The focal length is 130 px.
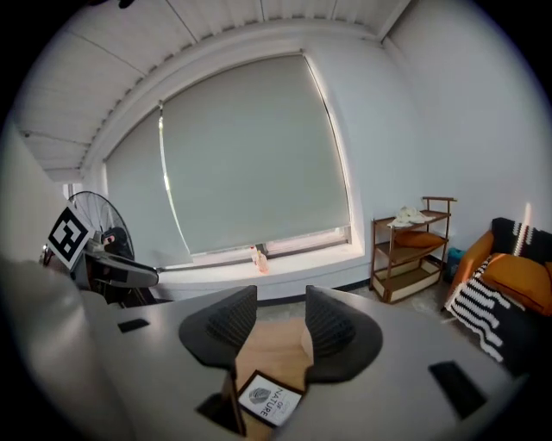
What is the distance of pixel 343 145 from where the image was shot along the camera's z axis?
1.061 metres

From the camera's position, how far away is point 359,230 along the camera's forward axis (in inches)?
45.41

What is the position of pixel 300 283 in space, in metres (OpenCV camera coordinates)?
(0.225, 0.628, 1.189)

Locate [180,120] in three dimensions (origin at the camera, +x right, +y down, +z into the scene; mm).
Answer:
(-1172, -1208, 1133)

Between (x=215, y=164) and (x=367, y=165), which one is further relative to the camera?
(x=215, y=164)

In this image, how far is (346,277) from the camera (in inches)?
46.10

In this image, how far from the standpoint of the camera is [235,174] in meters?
1.236

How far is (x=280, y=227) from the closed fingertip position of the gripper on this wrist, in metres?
1.207

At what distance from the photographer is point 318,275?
1.158 metres

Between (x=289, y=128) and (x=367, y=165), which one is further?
(x=289, y=128)

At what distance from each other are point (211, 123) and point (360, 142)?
58.90 inches

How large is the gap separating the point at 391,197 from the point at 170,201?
2405 millimetres

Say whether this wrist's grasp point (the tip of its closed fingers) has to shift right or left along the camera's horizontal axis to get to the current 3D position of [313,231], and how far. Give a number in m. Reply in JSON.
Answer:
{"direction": "right", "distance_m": 0.374}

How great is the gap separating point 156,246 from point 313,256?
6.961ft

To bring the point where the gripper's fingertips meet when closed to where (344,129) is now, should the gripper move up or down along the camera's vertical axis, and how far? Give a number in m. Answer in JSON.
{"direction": "up", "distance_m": 0.858}

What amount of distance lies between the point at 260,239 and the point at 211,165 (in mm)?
927

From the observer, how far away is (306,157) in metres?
1.180

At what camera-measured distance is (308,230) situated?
130.1cm

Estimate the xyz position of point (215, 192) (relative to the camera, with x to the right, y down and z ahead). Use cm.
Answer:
(-65.3, -28.5, 127.8)

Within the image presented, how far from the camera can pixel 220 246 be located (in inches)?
54.60

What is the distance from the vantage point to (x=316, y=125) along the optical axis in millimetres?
1117

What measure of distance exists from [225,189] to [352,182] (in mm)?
1244

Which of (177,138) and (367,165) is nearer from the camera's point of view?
(367,165)

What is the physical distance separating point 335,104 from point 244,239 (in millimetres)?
1622

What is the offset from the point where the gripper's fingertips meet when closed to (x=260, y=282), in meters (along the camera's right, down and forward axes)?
(-0.163, 0.566, 1.088)
